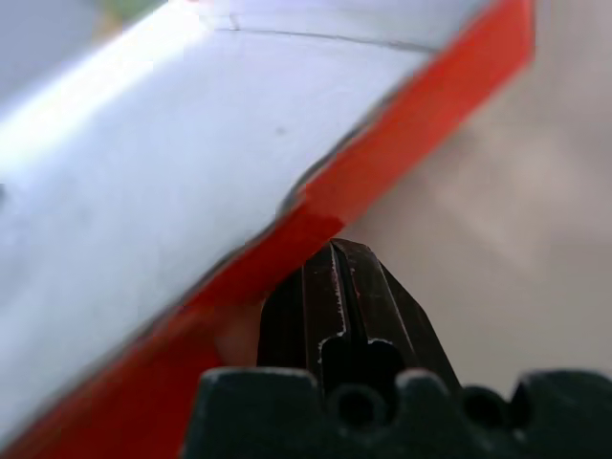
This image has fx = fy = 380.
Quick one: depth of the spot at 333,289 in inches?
2.6 in
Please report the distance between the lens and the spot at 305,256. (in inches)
2.7 in
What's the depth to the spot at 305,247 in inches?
2.7 in
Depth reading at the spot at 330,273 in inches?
2.8 in
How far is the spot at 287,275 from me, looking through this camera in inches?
2.7 in
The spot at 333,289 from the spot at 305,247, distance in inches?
0.4 in
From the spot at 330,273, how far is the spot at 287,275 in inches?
0.3 in
